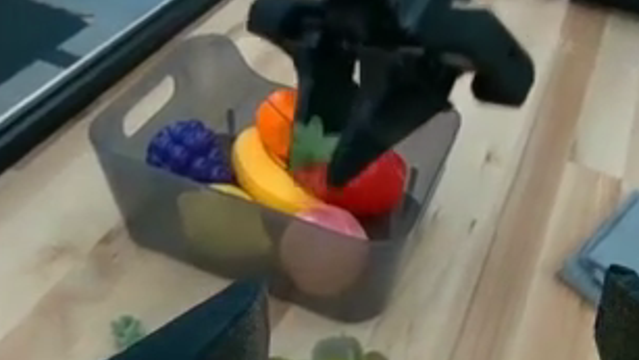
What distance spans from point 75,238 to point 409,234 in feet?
0.72

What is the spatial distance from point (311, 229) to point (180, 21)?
1.113ft

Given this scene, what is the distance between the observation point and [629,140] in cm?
54.7

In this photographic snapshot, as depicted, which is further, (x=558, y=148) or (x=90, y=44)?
(x=90, y=44)

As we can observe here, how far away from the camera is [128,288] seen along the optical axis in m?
0.41

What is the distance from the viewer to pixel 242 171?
44.5 cm

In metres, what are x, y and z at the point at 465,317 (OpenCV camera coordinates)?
(0.090, 0.084, 0.408)

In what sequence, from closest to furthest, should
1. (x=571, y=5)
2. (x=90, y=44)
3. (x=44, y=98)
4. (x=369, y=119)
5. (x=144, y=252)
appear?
(x=369, y=119), (x=144, y=252), (x=44, y=98), (x=571, y=5), (x=90, y=44)

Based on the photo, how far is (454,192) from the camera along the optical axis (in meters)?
0.49

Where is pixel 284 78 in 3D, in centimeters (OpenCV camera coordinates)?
(-2.9, -8.8, 58.5)

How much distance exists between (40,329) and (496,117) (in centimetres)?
37.7

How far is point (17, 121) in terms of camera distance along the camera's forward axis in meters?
0.50

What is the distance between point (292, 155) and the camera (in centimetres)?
38.8

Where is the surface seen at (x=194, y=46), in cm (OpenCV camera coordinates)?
(-8.4, -9.1, 46.9)

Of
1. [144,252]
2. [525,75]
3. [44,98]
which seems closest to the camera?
[525,75]

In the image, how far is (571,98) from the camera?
58.6cm

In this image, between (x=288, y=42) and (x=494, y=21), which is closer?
(x=494, y=21)

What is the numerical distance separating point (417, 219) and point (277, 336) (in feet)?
0.36

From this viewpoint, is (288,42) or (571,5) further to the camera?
(571,5)

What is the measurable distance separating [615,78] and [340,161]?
376 millimetres

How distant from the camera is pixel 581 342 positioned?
0.40m

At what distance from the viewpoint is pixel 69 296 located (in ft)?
1.33

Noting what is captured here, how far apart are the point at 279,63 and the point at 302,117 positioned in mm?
225
